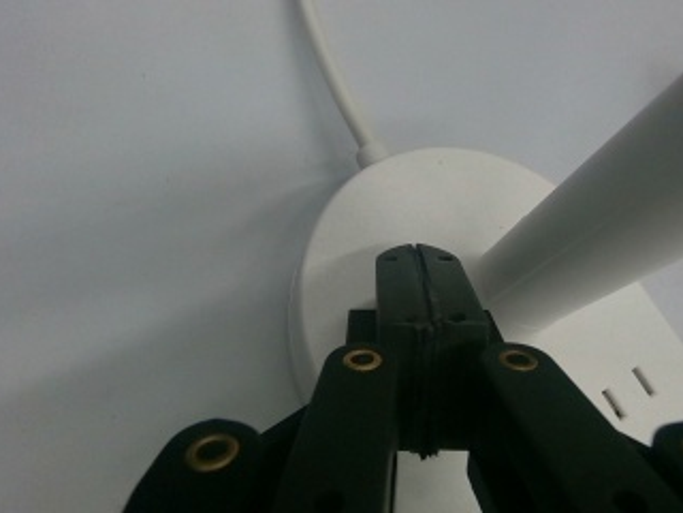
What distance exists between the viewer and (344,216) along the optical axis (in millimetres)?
121

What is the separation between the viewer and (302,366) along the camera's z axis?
11.1 cm

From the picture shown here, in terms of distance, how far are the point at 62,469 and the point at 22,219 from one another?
6.8 cm

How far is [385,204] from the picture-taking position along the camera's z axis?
0.410 feet

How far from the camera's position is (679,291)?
171mm

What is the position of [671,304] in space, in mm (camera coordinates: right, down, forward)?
(126, 18, 168)

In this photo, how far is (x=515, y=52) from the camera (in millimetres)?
210

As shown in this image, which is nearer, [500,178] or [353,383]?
[353,383]

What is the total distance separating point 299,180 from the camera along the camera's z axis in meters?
0.157

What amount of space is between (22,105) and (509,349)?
6.23 inches

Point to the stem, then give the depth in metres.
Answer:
(664, 169), 0.059 metres

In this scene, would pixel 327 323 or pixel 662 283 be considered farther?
pixel 662 283

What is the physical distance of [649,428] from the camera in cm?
11.2

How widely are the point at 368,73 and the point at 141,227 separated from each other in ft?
0.343

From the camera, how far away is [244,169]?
6.07 inches

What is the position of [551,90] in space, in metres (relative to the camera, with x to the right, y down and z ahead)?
(0.096, -0.075, 0.204)

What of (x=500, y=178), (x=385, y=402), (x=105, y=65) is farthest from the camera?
(x=105, y=65)

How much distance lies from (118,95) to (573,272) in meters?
0.149
